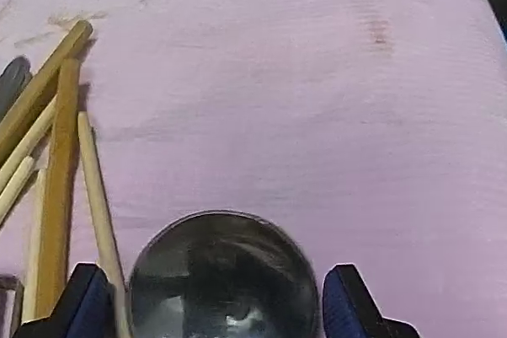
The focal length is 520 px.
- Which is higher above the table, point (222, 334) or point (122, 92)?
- Point (222, 334) is higher.
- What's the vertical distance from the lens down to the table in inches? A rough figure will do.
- It's 5 in up.
